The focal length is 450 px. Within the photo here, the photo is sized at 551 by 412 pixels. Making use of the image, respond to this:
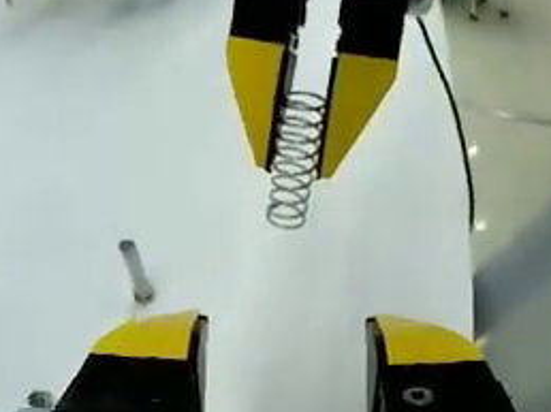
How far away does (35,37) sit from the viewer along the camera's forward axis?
630 mm

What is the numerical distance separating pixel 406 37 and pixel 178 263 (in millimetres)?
496

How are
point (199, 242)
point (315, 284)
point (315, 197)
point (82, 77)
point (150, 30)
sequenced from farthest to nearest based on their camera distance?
point (150, 30)
point (82, 77)
point (315, 197)
point (199, 242)
point (315, 284)

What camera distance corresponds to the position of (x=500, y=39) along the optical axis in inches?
95.66

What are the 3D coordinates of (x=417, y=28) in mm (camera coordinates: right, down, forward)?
(227, -276, 652)

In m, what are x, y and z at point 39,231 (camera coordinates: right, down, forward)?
(-0.200, 0.030, 0.351)

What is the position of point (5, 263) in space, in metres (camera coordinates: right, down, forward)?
(-0.220, 0.057, 0.324)

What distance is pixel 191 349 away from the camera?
98 millimetres

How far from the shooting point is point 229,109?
483 mm

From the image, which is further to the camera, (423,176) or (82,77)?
(82,77)

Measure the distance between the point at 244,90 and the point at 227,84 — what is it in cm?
38.6

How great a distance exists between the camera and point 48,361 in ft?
0.885

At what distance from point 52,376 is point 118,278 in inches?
3.67

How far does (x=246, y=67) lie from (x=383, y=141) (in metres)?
0.318

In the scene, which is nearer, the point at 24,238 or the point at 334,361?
the point at 334,361

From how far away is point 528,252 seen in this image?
0.284 metres

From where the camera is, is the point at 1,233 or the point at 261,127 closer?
the point at 261,127

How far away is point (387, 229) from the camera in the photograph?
0.361m

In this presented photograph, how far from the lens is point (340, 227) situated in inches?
14.31

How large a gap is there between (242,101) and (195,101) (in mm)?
358

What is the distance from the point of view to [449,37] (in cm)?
242.8

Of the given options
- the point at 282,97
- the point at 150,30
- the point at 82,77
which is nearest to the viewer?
the point at 282,97

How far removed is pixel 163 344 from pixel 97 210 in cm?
30.3
